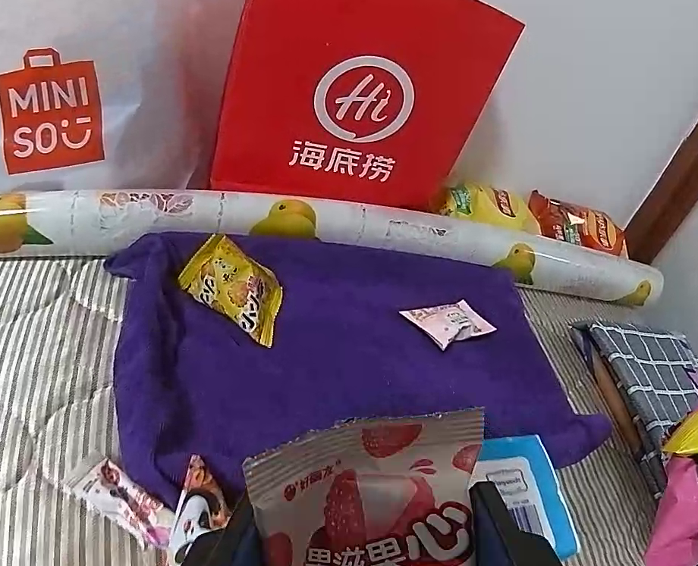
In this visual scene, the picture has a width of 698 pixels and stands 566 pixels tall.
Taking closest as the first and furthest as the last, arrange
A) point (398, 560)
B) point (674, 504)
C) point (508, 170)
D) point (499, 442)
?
point (398, 560), point (674, 504), point (499, 442), point (508, 170)

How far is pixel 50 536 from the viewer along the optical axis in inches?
7.80

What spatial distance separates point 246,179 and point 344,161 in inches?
3.53

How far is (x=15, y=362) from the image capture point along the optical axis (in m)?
0.273

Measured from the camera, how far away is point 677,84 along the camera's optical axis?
0.537 m

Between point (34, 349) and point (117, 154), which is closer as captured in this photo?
point (34, 349)

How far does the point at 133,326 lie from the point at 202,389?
64 mm

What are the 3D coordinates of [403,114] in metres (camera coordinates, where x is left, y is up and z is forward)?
(-0.046, 0.151, 0.393)

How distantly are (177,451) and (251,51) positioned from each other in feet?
0.953

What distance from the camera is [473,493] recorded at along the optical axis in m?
0.100

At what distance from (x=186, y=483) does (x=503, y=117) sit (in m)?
0.541

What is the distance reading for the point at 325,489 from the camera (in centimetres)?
9.6

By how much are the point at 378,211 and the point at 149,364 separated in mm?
238

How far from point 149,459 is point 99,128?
252mm

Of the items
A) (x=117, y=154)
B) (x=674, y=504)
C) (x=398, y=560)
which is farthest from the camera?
(x=117, y=154)

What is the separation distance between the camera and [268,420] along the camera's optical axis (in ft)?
0.983

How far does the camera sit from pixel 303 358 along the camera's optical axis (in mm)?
349

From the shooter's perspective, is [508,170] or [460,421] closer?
[460,421]

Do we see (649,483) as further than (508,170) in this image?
No

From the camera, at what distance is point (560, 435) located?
12.83 inches

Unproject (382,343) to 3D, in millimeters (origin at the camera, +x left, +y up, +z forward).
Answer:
(-28, -51, 387)

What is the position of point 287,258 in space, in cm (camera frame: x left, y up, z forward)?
(5.2, 2.1, 39.7)

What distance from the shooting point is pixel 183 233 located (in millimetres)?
362
